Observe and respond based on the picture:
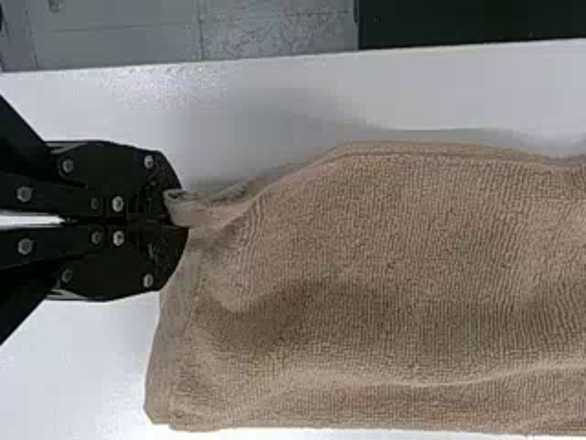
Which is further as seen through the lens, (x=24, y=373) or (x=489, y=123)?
(x=24, y=373)

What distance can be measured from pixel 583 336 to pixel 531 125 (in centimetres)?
10.7

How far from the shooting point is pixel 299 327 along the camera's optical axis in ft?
0.663

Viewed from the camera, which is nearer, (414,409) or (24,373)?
(414,409)

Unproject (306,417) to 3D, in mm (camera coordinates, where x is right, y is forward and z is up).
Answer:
(8, 223, -111)

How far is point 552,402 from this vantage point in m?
0.207

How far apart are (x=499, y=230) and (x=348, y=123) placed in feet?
0.313

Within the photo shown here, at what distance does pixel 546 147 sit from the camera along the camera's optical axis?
0.612 ft

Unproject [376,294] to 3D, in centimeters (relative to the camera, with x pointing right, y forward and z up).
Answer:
(4.5, 21.2, -4.0)

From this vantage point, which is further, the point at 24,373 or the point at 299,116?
the point at 24,373

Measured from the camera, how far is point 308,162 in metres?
0.202

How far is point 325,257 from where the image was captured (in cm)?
21.4

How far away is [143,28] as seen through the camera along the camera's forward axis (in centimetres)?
94.6

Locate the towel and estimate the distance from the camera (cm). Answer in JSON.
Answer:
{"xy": [440, 285], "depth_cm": 20.8}

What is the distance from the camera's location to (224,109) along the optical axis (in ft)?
0.654

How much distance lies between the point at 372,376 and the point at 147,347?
0.435 feet

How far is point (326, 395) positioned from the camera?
218 mm

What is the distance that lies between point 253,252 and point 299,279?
30 mm
